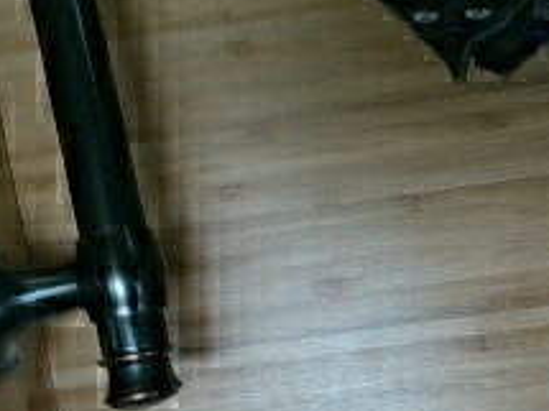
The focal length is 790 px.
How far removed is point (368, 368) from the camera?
0.304 metres

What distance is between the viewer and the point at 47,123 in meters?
0.324

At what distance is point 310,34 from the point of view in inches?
12.65

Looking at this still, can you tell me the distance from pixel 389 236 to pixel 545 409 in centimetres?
8.9

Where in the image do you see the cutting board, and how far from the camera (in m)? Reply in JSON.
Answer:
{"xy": [371, 264], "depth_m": 0.308}

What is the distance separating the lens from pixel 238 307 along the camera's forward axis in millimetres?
312

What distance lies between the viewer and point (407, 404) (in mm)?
302

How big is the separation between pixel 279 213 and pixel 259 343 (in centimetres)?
5.2

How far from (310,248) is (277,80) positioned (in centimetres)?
7.0

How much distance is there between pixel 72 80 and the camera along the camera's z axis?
0.866 feet

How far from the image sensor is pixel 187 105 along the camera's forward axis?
32.3 centimetres

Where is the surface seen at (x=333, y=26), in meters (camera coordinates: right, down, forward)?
(0.024, -0.073, 0.321)

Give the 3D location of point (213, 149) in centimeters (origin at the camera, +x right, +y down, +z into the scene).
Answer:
(-2.5, -2.3, 32.0)

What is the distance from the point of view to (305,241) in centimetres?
31.2

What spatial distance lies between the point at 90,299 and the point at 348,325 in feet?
0.338
